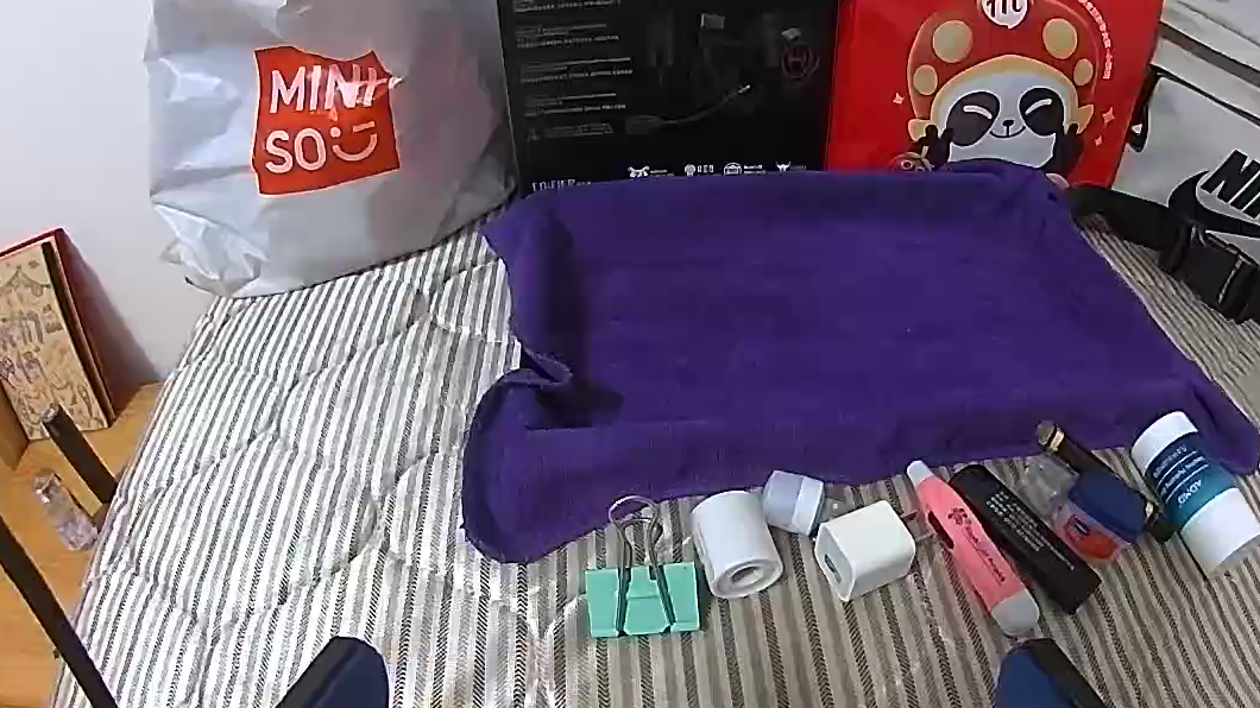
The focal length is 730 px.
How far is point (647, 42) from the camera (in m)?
0.398
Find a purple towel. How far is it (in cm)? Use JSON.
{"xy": [716, 332], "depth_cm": 37.6}
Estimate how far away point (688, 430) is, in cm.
28.6
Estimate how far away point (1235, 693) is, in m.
0.231
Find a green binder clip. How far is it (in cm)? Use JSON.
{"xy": [636, 594], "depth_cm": 26.5}
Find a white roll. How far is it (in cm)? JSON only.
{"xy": [736, 545], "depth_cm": 26.6}
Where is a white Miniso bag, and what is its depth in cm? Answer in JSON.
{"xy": [320, 101], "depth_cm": 32.2}
